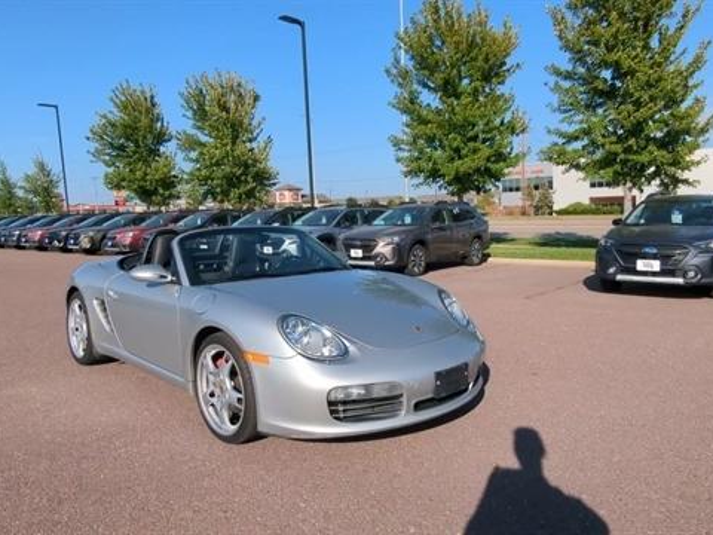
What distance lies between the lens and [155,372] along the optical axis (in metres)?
4.91

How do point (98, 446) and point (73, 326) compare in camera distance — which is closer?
point (98, 446)

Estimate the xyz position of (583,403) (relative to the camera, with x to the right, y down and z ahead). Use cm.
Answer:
(161, 97, 463)

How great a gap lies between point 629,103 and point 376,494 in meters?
14.4

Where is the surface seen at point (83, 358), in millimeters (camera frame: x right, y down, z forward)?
(-2533, 850, 6177)

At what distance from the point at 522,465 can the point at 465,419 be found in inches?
29.7

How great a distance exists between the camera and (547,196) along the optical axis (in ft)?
216

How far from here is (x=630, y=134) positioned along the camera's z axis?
15530mm

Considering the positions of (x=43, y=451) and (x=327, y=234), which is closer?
(x=43, y=451)

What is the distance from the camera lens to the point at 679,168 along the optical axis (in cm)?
1564

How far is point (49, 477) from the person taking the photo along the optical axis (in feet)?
12.1

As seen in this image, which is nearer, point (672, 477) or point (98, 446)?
point (672, 477)

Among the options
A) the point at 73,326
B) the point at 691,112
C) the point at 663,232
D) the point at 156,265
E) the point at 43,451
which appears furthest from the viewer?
the point at 691,112

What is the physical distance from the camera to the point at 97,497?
343 cm

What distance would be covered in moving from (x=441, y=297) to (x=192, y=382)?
1.81 meters

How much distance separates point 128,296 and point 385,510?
2992 millimetres

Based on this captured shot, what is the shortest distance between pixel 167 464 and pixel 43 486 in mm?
638

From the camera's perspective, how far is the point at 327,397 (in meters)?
3.59

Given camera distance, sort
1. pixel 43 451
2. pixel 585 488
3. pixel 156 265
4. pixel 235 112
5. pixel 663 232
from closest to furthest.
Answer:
pixel 585 488 → pixel 43 451 → pixel 156 265 → pixel 663 232 → pixel 235 112

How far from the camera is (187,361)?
4.44m

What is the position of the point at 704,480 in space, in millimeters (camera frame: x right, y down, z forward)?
(1805, 1104, 3352)

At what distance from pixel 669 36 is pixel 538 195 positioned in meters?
53.3

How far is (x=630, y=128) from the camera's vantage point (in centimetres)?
1534
